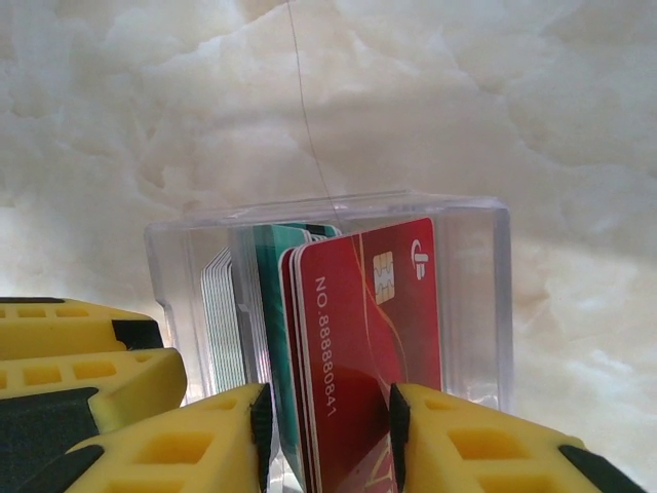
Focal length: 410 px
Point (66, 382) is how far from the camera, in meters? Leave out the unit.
0.099
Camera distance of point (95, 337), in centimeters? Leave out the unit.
13.9
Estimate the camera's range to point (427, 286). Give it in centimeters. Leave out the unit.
10.4
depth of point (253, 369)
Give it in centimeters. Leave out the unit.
11.3
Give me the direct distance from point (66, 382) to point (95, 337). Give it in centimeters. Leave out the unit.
4.3
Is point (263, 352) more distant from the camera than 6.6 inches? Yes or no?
no
